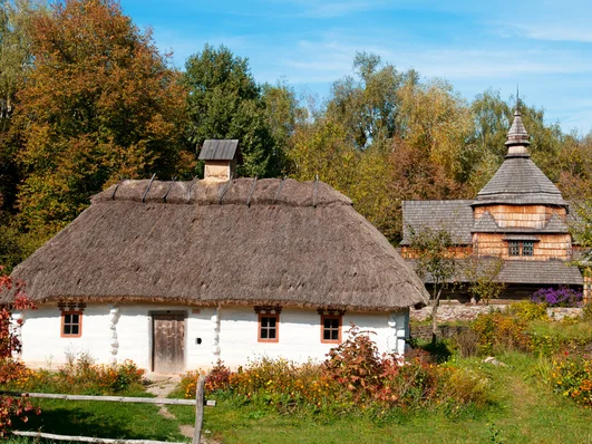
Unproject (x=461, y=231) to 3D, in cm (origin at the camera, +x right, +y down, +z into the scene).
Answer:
(941, 54, 3319)

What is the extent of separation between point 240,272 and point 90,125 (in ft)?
53.3

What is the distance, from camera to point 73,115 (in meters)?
28.6

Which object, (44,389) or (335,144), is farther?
(335,144)

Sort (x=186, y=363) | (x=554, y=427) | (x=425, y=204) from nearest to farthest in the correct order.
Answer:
(x=554, y=427) < (x=186, y=363) < (x=425, y=204)

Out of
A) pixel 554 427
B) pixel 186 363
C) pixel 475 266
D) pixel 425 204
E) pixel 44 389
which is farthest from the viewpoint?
pixel 425 204

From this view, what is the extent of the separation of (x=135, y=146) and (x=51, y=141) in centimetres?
386

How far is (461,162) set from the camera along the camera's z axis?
4584cm

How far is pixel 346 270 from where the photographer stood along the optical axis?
16022mm

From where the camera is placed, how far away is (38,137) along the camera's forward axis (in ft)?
90.0

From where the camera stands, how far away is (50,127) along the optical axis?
92.3ft

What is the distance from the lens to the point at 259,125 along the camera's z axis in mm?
34863

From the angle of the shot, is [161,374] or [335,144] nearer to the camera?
[161,374]

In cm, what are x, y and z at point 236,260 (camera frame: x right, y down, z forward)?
(-168, 110, 1674)

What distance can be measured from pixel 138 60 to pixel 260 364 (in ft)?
61.0

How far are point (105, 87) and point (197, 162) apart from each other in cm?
763

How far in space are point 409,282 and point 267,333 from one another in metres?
4.20

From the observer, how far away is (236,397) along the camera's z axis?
13.3 meters

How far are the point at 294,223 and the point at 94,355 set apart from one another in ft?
22.5

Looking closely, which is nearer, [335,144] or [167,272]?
[167,272]

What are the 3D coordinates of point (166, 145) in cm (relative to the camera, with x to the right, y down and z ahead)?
(-676, -400, 3075)

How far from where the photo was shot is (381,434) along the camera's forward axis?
11235 mm

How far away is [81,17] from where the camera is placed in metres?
28.7
